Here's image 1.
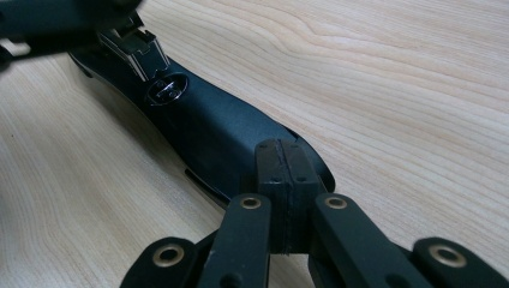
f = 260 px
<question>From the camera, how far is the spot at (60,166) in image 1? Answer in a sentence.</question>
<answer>From the lens, the spot at (60,166) in image 1 is about 157 mm away.</answer>
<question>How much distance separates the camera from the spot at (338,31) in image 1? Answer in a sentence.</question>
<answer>From the lens, the spot at (338,31) in image 1 is about 187 mm away.</answer>
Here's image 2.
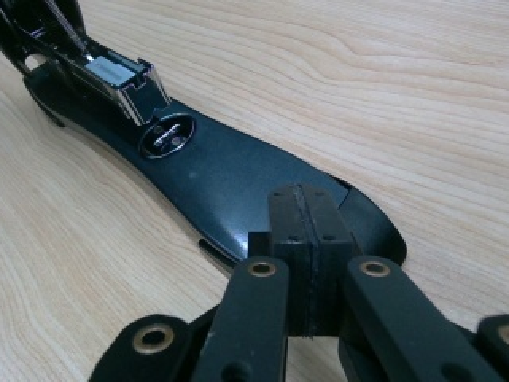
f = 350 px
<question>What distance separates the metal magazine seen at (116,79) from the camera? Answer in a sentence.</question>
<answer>The metal magazine seen at (116,79) is at a depth of 137 mm.</answer>
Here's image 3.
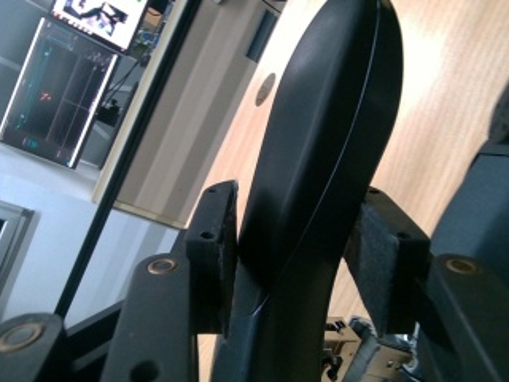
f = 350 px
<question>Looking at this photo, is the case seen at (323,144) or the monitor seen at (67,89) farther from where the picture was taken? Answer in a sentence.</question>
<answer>Of the case seen at (323,144) and the monitor seen at (67,89), the one farther from the camera is the monitor.</answer>
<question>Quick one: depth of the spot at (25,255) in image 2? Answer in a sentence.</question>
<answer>Relative to the camera, the spot at (25,255) in image 2 sits at a depth of 155 mm.</answer>
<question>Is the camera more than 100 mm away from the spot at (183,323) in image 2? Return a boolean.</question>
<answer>False</answer>
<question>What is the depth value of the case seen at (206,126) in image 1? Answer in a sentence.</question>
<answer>The estimated depth of the case seen at (206,126) in image 1 from the camera is 137 mm.</answer>
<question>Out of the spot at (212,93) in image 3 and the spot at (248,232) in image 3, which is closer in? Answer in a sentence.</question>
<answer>Of the two, the spot at (212,93) in image 3 and the spot at (248,232) in image 3, the one nearest the camera is the spot at (248,232) in image 3.</answer>
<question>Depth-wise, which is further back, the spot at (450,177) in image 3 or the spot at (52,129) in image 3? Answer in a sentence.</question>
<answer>Checking the spot at (450,177) in image 3 against the spot at (52,129) in image 3, the farther from the camera turns out to be the spot at (52,129) in image 3.</answer>
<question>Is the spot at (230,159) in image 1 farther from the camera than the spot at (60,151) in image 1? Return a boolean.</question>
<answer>False</answer>
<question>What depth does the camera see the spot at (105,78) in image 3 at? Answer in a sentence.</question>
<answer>The z-distance from the camera to the spot at (105,78) in image 3 is 1734 mm.</answer>
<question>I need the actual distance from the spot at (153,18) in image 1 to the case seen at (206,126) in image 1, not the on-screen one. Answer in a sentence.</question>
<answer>A string stretched from the spot at (153,18) in image 1 to the case seen at (206,126) in image 1 would measure 160 mm.</answer>
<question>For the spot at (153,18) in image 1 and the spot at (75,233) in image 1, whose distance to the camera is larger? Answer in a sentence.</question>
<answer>Between the spot at (153,18) in image 1 and the spot at (75,233) in image 1, the object deeper in the scene is the spot at (153,18) in image 1.</answer>
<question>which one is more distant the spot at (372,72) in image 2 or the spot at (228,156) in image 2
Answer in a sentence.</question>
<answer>Depth comparison of the spot at (372,72) in image 2 and the spot at (228,156) in image 2: the farther is the spot at (372,72) in image 2.</answer>
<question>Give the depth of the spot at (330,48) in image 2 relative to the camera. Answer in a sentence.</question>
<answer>The range from the camera to the spot at (330,48) in image 2 is 197 mm.</answer>
